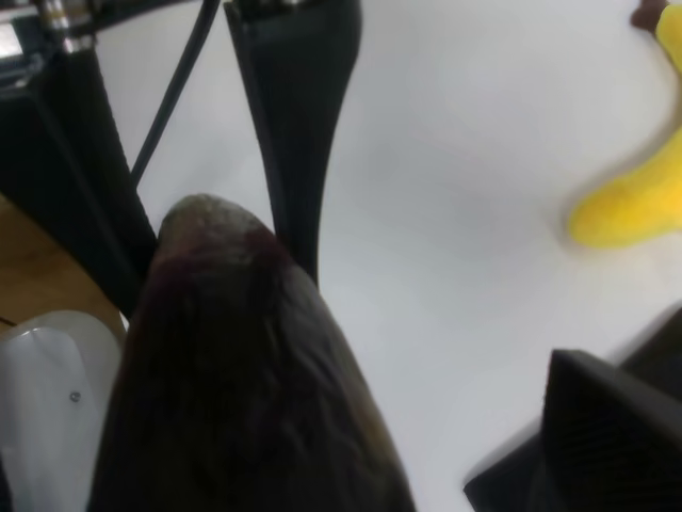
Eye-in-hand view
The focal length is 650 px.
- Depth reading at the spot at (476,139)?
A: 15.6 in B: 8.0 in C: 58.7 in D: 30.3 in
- A
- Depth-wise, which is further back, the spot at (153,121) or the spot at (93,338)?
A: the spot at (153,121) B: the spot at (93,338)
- B
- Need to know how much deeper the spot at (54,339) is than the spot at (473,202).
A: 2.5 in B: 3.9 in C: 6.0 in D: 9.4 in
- D
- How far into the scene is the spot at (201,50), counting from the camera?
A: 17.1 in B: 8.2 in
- A
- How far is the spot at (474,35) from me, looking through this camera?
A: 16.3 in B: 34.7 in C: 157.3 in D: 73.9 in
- A
